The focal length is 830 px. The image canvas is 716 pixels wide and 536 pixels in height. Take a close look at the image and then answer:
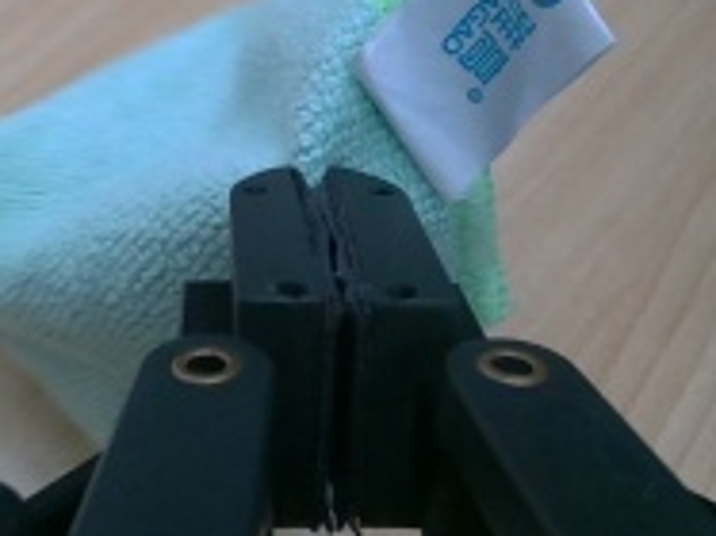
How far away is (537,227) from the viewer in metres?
0.290

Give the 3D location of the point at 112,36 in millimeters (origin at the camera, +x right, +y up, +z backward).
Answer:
(-90, 85, -295)

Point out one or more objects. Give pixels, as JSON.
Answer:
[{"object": "white label", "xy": [488, 32]}]

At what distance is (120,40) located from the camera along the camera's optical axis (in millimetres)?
295

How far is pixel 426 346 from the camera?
0.083 meters

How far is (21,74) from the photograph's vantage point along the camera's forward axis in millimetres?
277

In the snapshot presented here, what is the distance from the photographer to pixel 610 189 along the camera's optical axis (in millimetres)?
307

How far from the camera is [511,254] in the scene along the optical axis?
0.282 meters

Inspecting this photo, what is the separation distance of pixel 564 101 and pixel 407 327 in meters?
0.262

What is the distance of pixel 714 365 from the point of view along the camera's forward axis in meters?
0.277

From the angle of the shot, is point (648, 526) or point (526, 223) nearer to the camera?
point (648, 526)

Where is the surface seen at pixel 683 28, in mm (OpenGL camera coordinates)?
(134, 100, -362)

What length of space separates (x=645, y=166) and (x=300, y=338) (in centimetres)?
26.2

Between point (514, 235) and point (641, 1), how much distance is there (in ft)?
0.474

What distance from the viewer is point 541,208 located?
0.295 m

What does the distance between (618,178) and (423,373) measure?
24.6 centimetres
